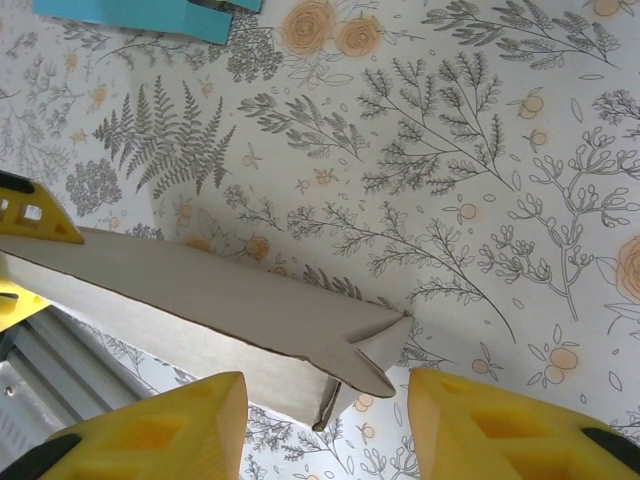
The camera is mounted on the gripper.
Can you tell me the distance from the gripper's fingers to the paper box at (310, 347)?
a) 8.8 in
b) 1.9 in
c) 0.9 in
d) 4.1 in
c) 0.9 in
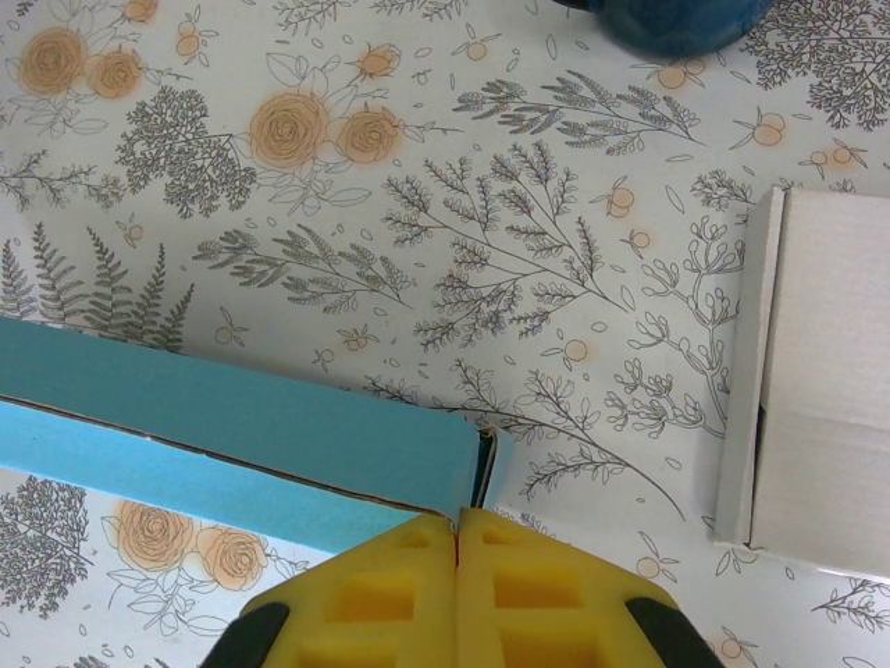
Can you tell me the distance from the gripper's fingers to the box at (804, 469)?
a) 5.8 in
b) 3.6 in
a) 5.8 in
